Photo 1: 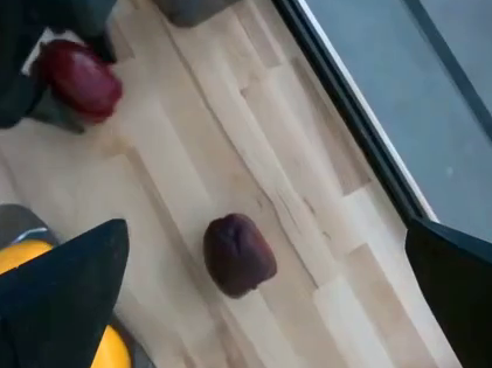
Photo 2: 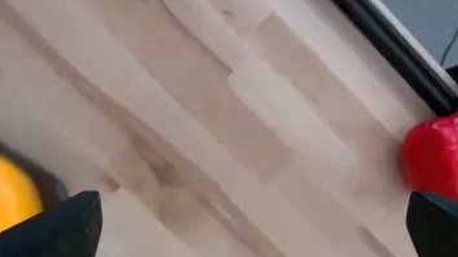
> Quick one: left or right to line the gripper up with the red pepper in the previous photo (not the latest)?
left
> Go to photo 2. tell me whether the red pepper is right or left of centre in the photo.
right
